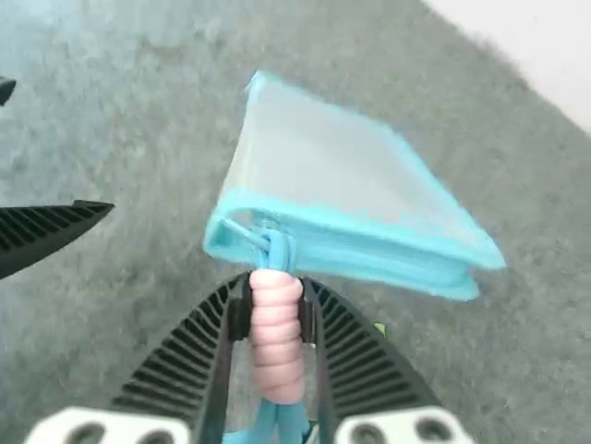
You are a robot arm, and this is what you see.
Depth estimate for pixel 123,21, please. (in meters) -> About 0.361 m
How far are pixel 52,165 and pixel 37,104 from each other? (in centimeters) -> About 5.6 cm
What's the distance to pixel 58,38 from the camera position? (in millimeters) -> About 345 mm
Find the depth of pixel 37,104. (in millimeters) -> About 320 mm
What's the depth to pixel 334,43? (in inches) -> About 15.2 in
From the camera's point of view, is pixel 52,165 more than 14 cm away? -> Yes
